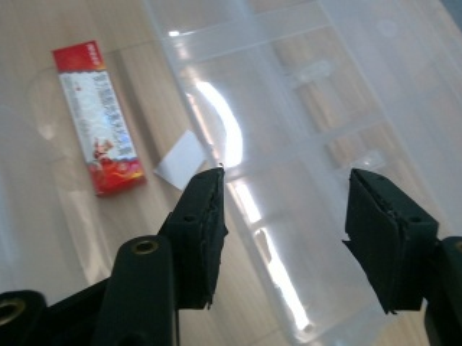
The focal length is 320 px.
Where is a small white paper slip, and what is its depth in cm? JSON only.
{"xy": [178, 167], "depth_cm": 28.7}
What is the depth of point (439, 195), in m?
0.325
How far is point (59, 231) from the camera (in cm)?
25.8
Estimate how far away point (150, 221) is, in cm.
27.1
